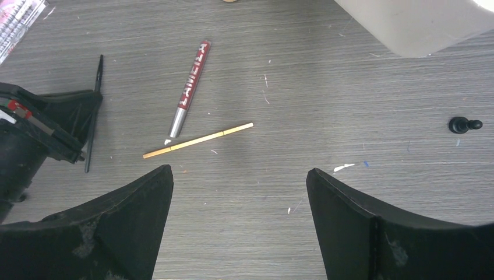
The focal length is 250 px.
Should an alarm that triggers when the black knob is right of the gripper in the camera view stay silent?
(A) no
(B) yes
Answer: A
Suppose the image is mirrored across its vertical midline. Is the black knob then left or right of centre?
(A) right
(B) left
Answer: B
